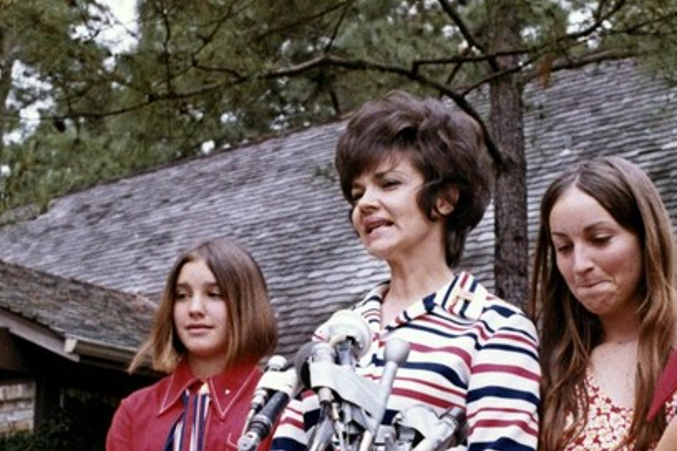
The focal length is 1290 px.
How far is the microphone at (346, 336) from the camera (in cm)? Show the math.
Edge pixels: (329, 317), (366, 354)
Actual span across the view ≈ 8.0 cm
Span in pixels = √((366 − 329)² + (354 − 317)²) = 52 px
Depth = focal length × actual span ÷ span in pixels = 1290 × 8.0 ÷ 52 = 198.5 cm
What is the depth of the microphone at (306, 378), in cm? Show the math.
Edge pixels: (324, 343), (324, 407)
Actual span across the view ≈ 9.6 cm
Span in pixels = 407 − 343 = 64 px
Depth = focal length × actual span ÷ span in pixels = 1290 × 9.6 ÷ 64 = 193.5 cm
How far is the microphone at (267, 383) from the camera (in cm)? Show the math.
Edge pixels: (275, 355), (249, 418)
Actual span across the view ≈ 11.5 cm
Span in pixels = √((275 − 249)² + (418 − 355)²) = 68 px
Depth = focal length × actual span ÷ span in pixels = 1290 × 11.5 ÷ 68 = 218.2 cm
